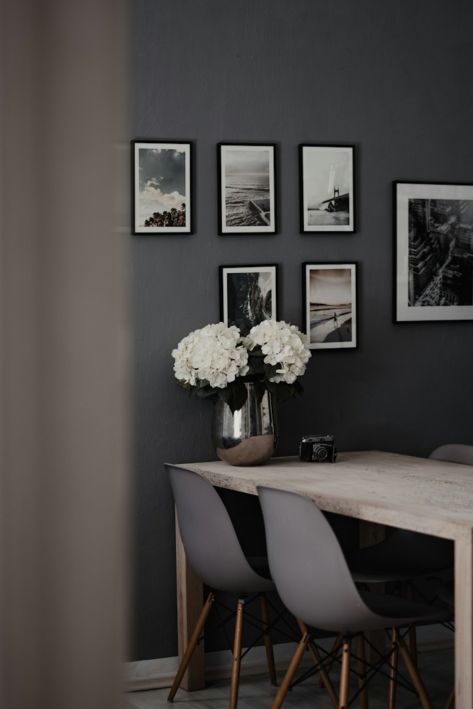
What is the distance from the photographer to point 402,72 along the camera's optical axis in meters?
4.64

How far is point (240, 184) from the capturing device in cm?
437

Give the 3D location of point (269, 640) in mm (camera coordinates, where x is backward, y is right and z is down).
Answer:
(-4100, 127, 1105)

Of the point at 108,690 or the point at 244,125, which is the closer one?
the point at 108,690

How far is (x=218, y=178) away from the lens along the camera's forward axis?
4338 millimetres

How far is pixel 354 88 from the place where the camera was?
4561 millimetres

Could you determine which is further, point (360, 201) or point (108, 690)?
point (360, 201)

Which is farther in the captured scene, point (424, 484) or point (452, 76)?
point (452, 76)

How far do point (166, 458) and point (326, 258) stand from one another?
1077 millimetres

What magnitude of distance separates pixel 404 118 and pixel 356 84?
27 cm

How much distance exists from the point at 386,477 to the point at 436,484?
0.24 metres

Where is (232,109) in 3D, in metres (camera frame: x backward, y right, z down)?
(-4.36, -0.01, -0.98)

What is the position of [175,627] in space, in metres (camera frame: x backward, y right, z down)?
(-4.28, -0.25, 1.10)

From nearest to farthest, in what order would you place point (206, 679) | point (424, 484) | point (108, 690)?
point (108, 690)
point (424, 484)
point (206, 679)

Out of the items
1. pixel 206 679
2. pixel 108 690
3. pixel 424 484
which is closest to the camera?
pixel 108 690

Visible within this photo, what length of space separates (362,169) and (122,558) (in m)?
4.17

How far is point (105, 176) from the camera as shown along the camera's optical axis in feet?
1.88

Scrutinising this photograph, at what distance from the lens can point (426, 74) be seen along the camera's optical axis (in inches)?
185

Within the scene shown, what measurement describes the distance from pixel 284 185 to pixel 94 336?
3.95m

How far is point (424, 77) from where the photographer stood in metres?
4.68

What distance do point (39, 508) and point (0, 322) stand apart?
10 cm

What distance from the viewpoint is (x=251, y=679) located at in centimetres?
424

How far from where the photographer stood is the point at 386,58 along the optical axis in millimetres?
4618
